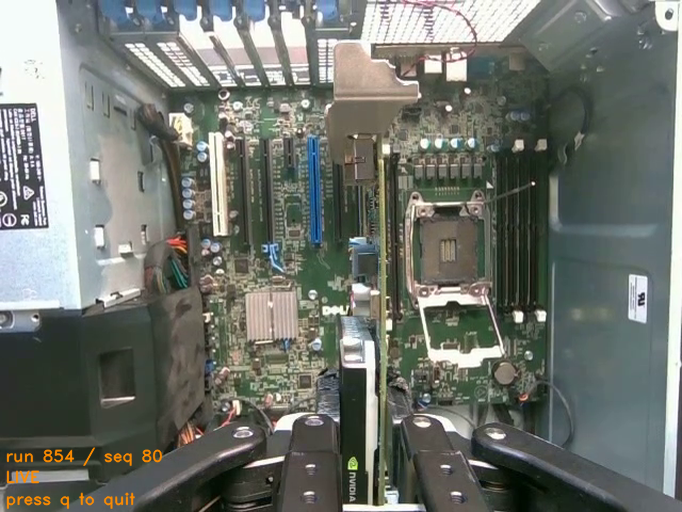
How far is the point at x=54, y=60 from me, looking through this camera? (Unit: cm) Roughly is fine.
21 cm
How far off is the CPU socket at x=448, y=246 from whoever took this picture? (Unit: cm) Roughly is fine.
37 cm
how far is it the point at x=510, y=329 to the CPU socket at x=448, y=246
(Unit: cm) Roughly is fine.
10 cm
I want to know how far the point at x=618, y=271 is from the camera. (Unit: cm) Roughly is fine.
29 cm
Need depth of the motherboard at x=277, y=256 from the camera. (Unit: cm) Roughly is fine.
37 cm
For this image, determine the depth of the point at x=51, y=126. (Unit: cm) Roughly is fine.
22 cm
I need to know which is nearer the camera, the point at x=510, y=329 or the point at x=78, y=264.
the point at x=78, y=264
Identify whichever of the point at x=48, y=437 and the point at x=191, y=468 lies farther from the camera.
the point at x=48, y=437
